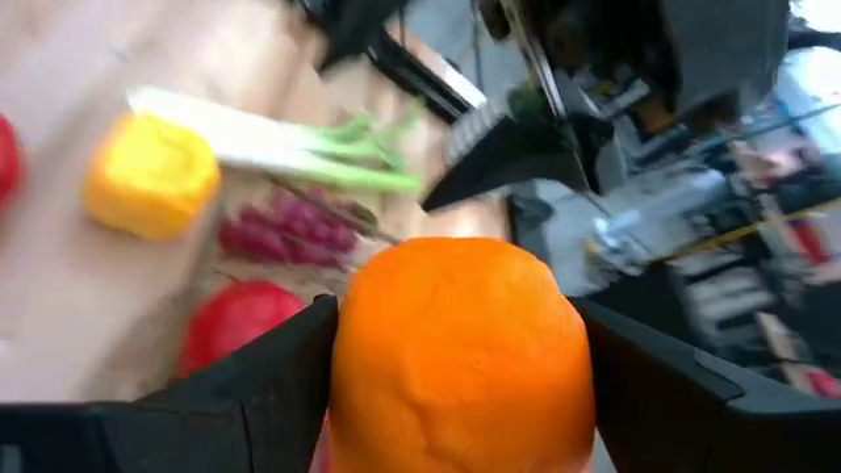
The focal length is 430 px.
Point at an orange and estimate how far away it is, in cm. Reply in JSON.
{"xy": [457, 355], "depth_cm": 7.8}
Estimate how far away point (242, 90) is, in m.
0.43
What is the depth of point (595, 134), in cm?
20.3
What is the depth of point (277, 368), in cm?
6.9
